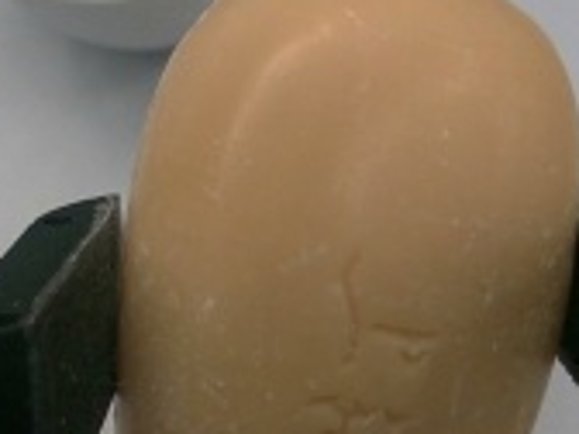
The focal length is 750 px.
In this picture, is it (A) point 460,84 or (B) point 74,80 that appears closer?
(A) point 460,84

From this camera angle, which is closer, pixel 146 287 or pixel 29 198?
pixel 146 287

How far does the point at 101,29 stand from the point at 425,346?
5.07 inches

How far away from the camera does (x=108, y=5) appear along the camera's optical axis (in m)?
0.173

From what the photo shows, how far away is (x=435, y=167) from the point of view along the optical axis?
84 millimetres

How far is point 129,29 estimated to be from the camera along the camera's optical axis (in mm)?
181

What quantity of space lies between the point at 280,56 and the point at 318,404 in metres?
0.040

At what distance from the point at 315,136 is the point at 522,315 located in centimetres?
3.3

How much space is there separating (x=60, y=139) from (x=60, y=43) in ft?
0.096

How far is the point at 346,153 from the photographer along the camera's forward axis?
84mm

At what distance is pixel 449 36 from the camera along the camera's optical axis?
0.289 ft

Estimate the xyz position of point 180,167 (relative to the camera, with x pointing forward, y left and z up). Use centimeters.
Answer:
(8.8, 1.3, 0.6)

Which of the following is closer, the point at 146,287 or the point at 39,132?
the point at 146,287

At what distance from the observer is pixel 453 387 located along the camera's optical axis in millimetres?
87

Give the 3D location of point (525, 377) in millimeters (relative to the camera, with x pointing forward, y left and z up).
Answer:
(93, -30, -20)

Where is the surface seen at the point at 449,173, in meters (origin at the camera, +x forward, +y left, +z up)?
(0.084, -0.018, 0.005)

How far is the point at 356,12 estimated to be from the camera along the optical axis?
0.288 feet

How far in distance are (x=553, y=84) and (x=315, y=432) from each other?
5.1 cm

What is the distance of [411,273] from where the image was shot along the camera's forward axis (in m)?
0.084

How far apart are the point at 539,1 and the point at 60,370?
0.599ft

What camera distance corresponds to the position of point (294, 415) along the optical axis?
0.085 metres
